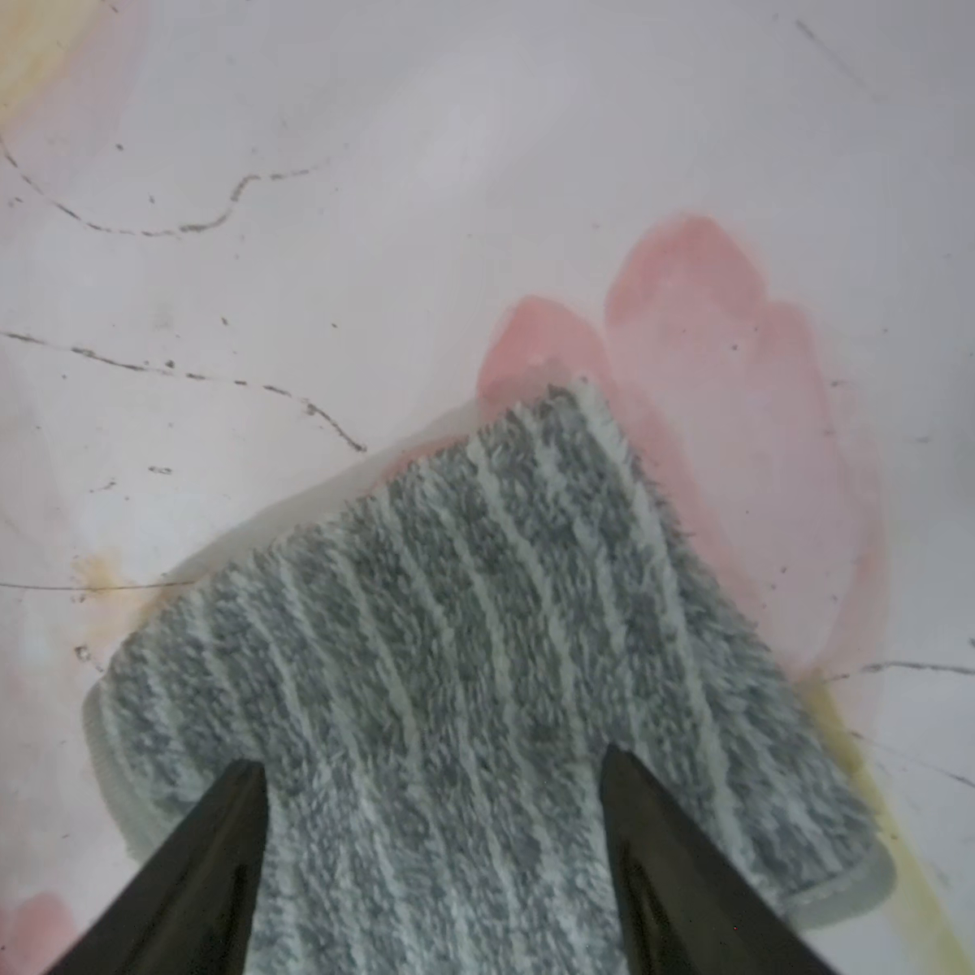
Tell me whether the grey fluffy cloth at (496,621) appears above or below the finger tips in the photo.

above

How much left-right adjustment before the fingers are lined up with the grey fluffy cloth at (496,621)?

right by 1.4 centimeters

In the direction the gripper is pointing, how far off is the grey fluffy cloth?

3.1 centimeters

